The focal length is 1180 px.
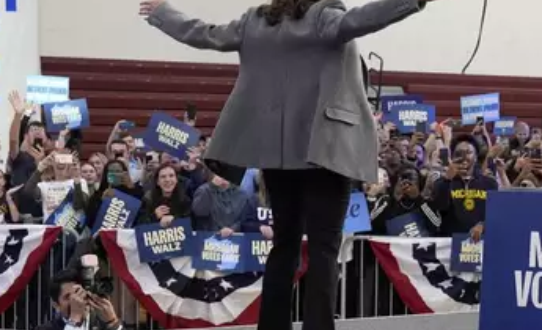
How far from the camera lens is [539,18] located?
18619 millimetres

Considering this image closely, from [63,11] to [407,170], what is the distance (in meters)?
7.45

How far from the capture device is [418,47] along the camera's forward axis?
1779cm

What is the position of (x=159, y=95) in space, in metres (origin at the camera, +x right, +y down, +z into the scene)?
(-1.53, -0.96, 16.13)

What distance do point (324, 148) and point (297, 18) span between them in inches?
18.7

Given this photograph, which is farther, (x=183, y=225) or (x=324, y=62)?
(x=183, y=225)

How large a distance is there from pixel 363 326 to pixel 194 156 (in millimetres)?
4670

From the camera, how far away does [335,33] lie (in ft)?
12.5

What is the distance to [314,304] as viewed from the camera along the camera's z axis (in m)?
3.90

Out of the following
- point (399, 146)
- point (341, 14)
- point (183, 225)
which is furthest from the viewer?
point (399, 146)

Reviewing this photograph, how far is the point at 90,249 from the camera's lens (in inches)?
313

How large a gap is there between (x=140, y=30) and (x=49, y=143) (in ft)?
16.5

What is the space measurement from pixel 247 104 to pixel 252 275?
4172 mm

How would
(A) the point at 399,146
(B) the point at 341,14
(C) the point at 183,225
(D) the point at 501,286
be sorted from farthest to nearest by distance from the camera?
(A) the point at 399,146, (C) the point at 183,225, (D) the point at 501,286, (B) the point at 341,14

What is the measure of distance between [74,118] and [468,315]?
634 centimetres

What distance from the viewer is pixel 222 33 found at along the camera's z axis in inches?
160

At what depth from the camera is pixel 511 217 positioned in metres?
5.31

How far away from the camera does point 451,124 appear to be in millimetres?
14993

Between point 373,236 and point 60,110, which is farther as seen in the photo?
point 60,110

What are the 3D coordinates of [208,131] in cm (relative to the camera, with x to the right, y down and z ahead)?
(-87, -47, 1632)

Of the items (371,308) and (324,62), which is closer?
(324,62)

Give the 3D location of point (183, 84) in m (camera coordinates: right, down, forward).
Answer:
(-1.21, -1.12, 16.26)

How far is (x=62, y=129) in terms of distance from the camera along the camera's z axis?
1165cm
